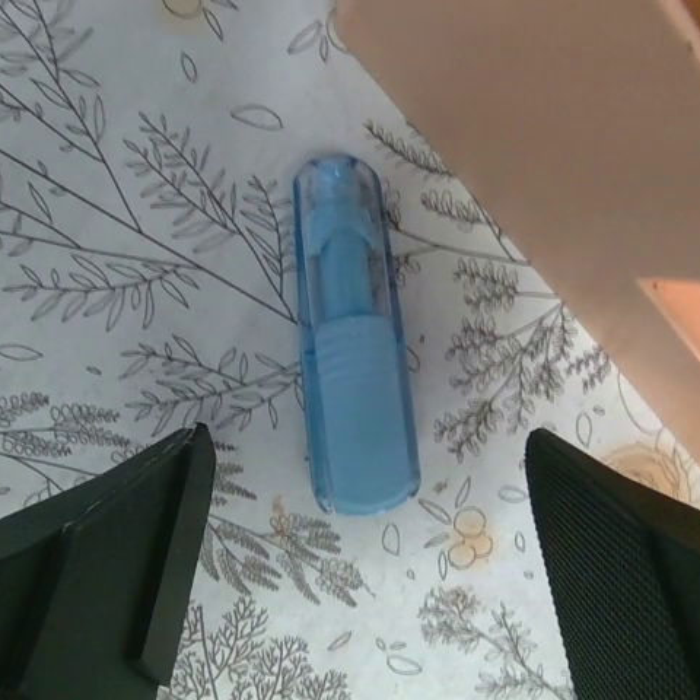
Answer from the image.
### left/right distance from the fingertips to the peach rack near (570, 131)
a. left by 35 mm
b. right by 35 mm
b

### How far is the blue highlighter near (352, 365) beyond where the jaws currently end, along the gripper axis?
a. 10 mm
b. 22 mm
a

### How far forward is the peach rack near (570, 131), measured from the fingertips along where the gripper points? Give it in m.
0.016 m

